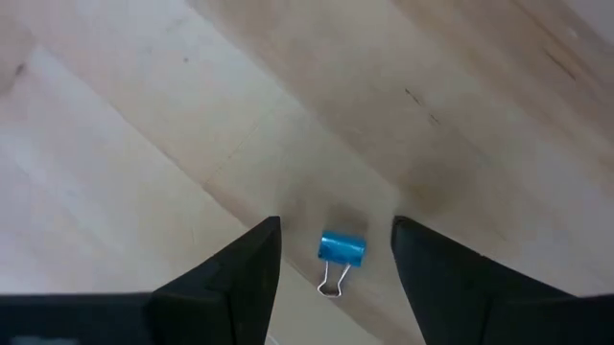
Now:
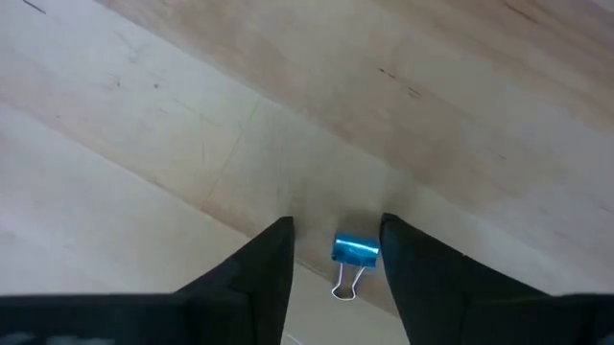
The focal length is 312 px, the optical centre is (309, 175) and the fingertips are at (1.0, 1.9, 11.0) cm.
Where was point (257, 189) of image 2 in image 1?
[260, 179]
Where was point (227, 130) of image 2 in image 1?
[244, 118]
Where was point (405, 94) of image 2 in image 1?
[425, 120]
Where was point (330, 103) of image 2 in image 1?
[348, 113]
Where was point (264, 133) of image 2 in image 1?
[278, 128]
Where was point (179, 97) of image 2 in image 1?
[206, 76]
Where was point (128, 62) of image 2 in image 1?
[165, 32]
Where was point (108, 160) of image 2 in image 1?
[124, 122]
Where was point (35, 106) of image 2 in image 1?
[66, 57]
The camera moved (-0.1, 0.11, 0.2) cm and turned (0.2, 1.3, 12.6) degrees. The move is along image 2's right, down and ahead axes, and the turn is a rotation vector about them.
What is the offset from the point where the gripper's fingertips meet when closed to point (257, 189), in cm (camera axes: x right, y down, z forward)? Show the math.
Same point in image 1: (260, 179)
Lens distortion: small
Without the rotation = (260, 179) rotated by (-0.2, -1.3, -12.6) degrees = (255, 192)
Shift in y = 192 - 189 = 3 px, too small to triangulate
Depth by eye ≈ 10.3 cm
Right of the camera = (x - centre x) * depth / focal length = (257 - 309) * 10.3 / 312 = -1.7 cm
Down from the camera = (y - centre y) * depth / focal length = (189 - 175) * 10.3 / 312 = 0.5 cm
From the fingertips = (right, down, depth) - fingertips = (-1.7, 0.5, 10.3) - (1.0, 1.9, 11.0) = (-2.7, -1.4, -0.7) cm
Between the fingers? maybe
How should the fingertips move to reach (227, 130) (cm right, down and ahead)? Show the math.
Same point in image 1: (244, 118)
Lens distortion: small
Without the rotation = (244, 118) rotated by (-0.2, -1.3, -12.6) degrees = (226, 135)
Shift in y = 135 - 130 = 5 px, too small to triangulate
Depth by eye ≈ 10.1 cm
Right of the camera = (x - centre x) * depth / focal length = (227 - 309) * 10.1 / 312 = -2.7 cm
Down from the camera = (y - centre y) * depth / focal length = (130 - 175) * 10.1 / 312 = -1.5 cm
From the fingertips = (right, down, depth) - fingertips = (-2.7, -1.5, 10.1) - (1.0, 1.9, 11.0) = (-3.7, -3.4, -0.9) cm
Between the fingers? no
